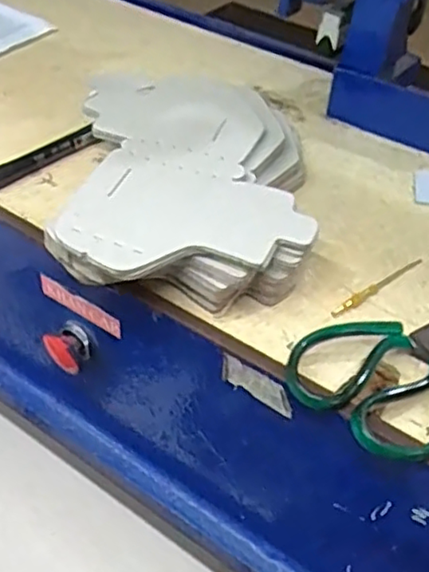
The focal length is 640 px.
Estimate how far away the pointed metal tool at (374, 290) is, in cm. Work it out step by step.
Edges: (333, 317), (419, 258)
True span across the view ~ 7.8 cm
Apparent span = sqrt((419 - 333)**2 + (317 - 258)**2) = 104 px
Distance = focal length * true span / apparent span = 640 * 7.8 / 104 = 48.0 cm
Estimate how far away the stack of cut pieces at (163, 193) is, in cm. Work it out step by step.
Edges: (45, 229), (317, 227)
True span across the view ~ 21.1 cm
Apparent span = sqrt((317 - 45)**2 + (229 - 227)**2) = 272 px
Distance = focal length * true span / apparent span = 640 * 21.1 / 272 = 49.6 cm
